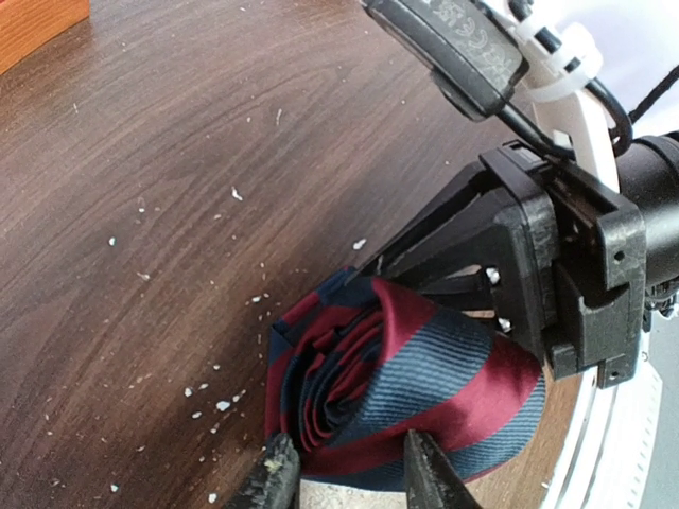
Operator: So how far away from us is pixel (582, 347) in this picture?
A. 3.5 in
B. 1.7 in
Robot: A
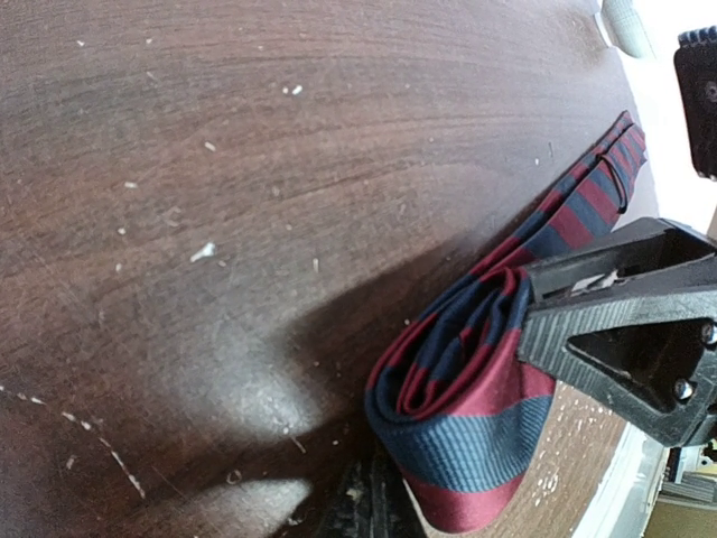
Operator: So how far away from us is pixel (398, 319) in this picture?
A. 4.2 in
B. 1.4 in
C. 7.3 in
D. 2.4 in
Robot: A
